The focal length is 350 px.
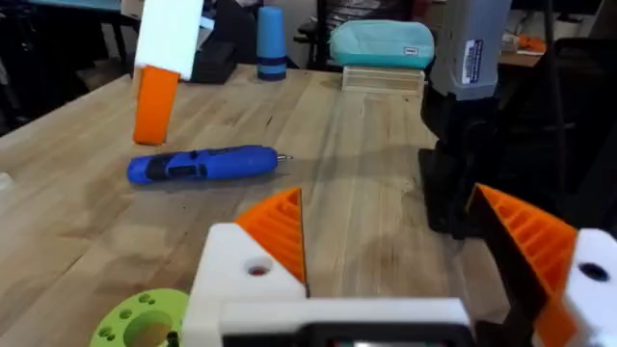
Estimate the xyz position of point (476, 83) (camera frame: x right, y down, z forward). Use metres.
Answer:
(0.181, -0.099, 0.373)

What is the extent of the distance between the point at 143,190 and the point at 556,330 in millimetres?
475

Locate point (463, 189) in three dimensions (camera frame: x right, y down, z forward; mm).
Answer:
(190, 15, 424)

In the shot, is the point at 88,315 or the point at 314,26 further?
the point at 314,26

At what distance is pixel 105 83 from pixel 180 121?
1.897 metres

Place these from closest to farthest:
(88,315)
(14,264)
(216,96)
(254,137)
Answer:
(88,315)
(14,264)
(254,137)
(216,96)

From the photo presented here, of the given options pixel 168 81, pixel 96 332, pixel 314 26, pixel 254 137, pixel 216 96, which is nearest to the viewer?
pixel 168 81

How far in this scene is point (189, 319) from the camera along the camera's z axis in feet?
0.383

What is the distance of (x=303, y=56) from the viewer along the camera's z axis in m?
2.406

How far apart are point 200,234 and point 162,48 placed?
0.252 meters

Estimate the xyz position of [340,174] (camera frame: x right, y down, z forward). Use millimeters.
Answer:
(53, -3, 530)

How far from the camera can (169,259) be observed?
1.248 feet

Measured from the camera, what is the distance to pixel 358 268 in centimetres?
37.9

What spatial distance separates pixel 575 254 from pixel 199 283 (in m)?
0.141

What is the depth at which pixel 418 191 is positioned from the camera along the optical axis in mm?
503

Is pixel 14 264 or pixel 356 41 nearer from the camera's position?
pixel 14 264

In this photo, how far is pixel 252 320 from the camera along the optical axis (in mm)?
114

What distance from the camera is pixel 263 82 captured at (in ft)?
2.833

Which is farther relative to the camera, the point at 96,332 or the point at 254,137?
the point at 254,137

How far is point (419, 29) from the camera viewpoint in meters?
0.782

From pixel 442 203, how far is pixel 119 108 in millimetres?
630

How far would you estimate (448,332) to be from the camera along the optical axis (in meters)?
0.115

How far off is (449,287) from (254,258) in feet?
0.952
